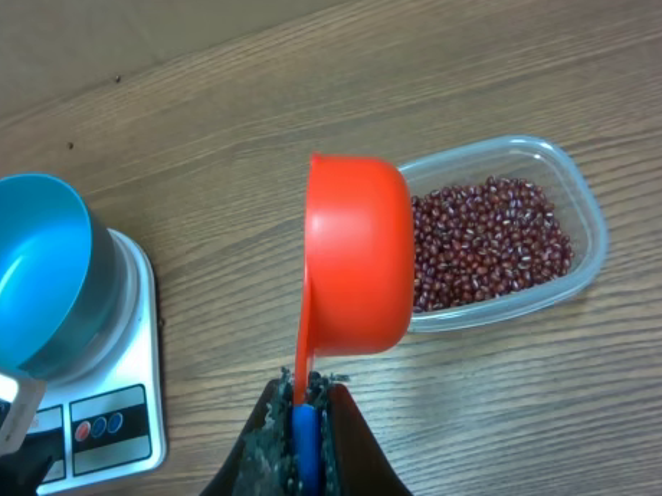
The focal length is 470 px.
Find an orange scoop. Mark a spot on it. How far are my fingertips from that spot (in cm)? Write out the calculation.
Where the fingertips would meet: at (319, 406), depth ≈ 9.5 cm
Orange scoop: at (357, 294), depth ≈ 9.1 cm
Forward = object depth − fingertip depth = 9.1 − 9.5 = -0.4 cm
Right of the fingertips ≈ 0.7 cm
Down from the fingertips ≈ -2.3 cm
Total distance = √(forward² + right² + down²) = √((-0.4)² + 0.7² + (-2.3)²) = 2.4 cm
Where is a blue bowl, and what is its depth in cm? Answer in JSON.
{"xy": [9, 292], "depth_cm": 40.8}
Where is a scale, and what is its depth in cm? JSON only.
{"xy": [98, 416], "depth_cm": 36.6}
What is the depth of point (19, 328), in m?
0.395
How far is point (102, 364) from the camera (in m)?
0.379
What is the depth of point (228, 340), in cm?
38.9
